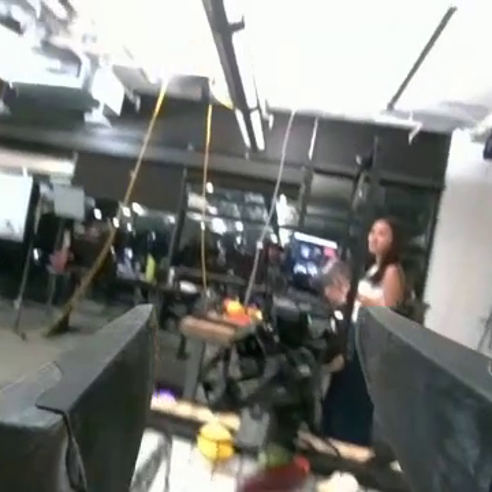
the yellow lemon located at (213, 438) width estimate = 6.0cm
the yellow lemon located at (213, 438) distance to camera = 74.0cm
